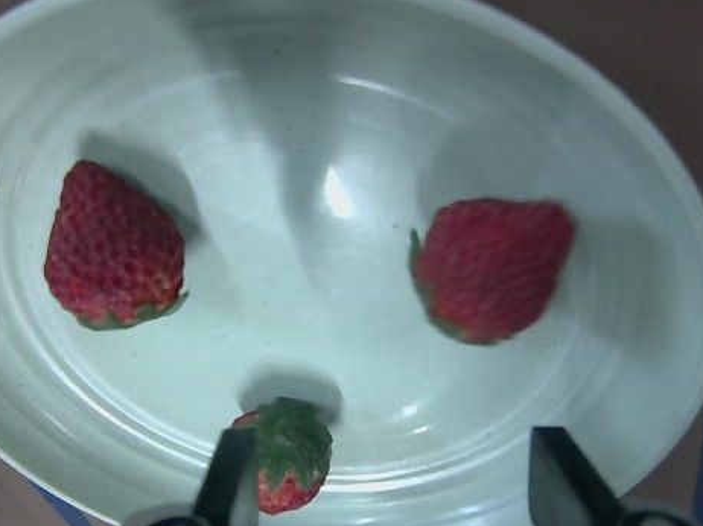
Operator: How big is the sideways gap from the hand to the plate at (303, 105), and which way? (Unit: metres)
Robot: 0.020 metres left
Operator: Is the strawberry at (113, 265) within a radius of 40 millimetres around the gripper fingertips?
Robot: no
